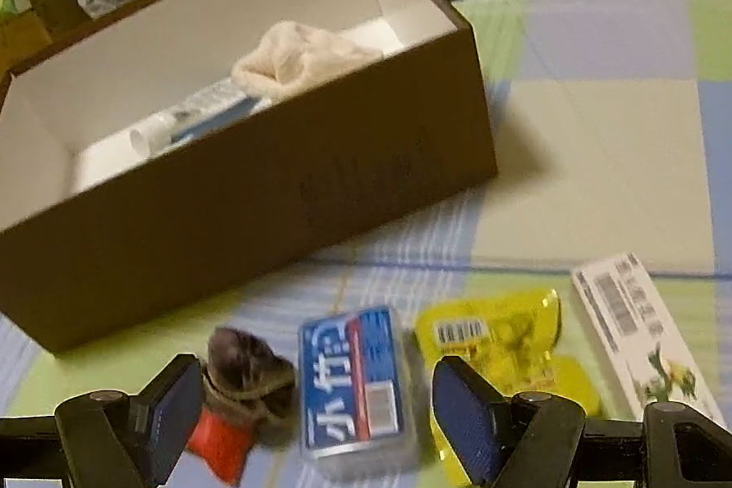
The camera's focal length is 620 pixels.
[request] Is the blue pack located at column 358, row 407 more than 30 mm wide from edge to edge?
[reply] Yes
[request] What 3D move in camera directions (left/right, up/down, forward/back) takes the blue pack located at column 358, row 407 to the position of the white cloth located at column 294, row 59? Report lengths in mm. Use signs: + is right and up and forward.
[reply] -37, 208, 158
